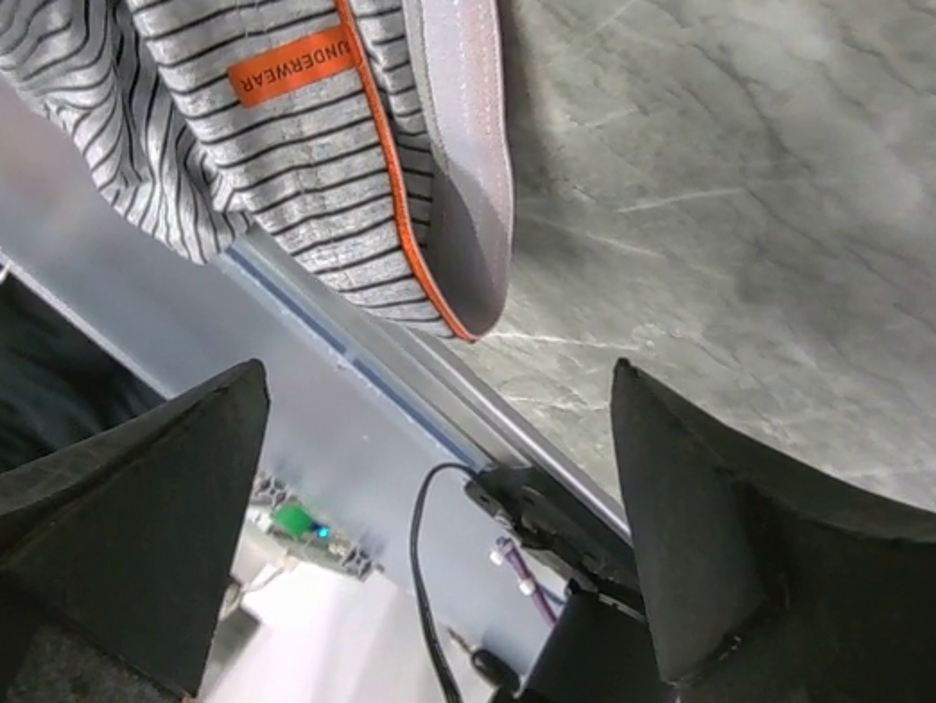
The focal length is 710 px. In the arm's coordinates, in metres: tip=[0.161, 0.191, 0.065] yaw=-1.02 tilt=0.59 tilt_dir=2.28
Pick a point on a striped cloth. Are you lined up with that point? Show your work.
Striped cloth: at (85, 29)
Going straight down, the gripper lands at: (560, 214)
Error right in the picture ~ -0.128 m
Error up in the picture ~ 0.022 m
Picture right, in the arm's axes = (cos(yaw), sin(yaw)) = (cos(-1.02), sin(-1.02)) = (0.523, -0.852)
Picture up, in the arm's axes = (-sin(yaw), cos(yaw)) = (0.852, 0.523)
Move = error right * picture right + error up * picture up = -0.128 * (0.523, -0.852) + 0.022 * (0.852, 0.523) = (-0.048, 0.121) m
New position = tip + move = (0.161, 0.191) + (-0.048, 0.121) = (0.113, 0.312) m
Distance to move = sqrt((-0.048)**2 + 0.121**2) = 0.130 m
Lined up (within 0.02 m)? 0.130 >= 0.02, so no
